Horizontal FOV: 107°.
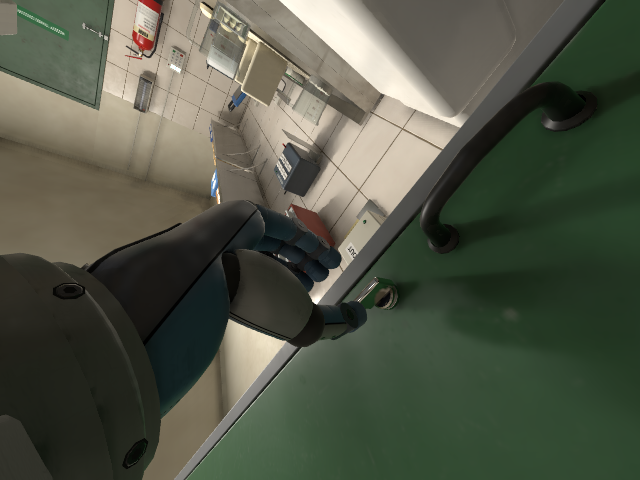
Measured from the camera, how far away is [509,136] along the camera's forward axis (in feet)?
0.480

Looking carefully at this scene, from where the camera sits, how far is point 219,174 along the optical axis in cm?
160.2

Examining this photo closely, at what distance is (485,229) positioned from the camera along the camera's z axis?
0.146m

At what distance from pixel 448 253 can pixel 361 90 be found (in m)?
0.930

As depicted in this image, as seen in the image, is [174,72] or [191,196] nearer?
[174,72]

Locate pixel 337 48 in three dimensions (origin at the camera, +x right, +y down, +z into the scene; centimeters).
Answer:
(4.3, -46.5, 58.2)

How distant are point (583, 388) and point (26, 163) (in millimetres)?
3343

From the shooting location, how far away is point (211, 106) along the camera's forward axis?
2.509 metres

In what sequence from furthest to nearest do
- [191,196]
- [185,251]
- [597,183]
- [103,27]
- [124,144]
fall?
[191,196], [124,144], [103,27], [597,183], [185,251]

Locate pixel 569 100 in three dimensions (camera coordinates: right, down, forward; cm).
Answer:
(11.8, -6.6, 11.3)

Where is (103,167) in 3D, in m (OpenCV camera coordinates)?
(-2.278, -0.763, 2.519)

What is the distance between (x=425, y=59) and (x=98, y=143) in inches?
124.04

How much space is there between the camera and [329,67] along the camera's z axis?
0.809 metres

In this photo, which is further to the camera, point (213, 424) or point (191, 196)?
point (191, 196)

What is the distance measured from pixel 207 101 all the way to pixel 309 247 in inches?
116.44

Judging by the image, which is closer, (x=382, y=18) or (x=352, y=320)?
(x=352, y=320)

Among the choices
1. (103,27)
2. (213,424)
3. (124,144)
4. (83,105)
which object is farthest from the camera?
(124,144)

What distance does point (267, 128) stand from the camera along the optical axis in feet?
6.322

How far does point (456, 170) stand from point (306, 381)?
0.231 metres

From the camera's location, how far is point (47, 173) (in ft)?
6.840

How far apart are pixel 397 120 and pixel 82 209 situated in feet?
8.322

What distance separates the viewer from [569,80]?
13.0 cm

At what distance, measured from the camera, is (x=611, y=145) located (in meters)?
0.112
